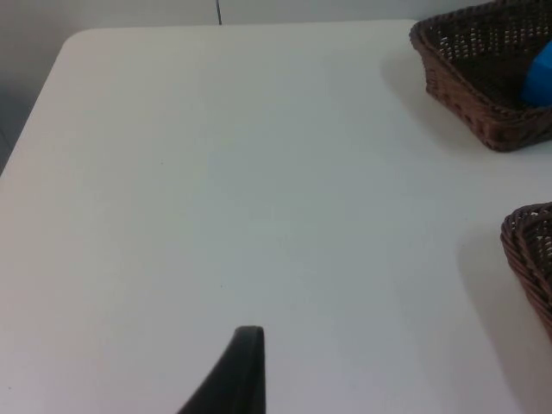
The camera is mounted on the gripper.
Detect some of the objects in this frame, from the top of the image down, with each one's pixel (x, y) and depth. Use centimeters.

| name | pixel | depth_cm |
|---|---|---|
| brown wicker basket | [477, 60] | 64.1 |
| brown wicker basket | [526, 234] | 43.1 |

